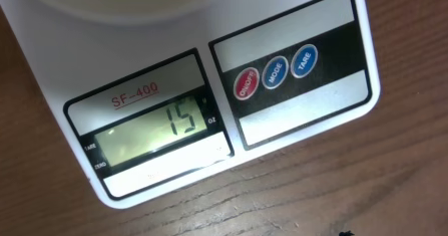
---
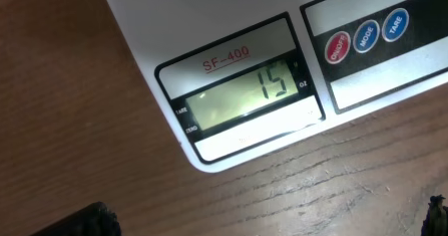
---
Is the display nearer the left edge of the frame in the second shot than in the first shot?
No

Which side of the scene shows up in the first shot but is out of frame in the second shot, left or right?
Right

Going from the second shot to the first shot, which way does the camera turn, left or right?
Right

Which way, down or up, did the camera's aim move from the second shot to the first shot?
Up

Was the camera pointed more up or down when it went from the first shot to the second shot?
Down

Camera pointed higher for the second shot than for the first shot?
No

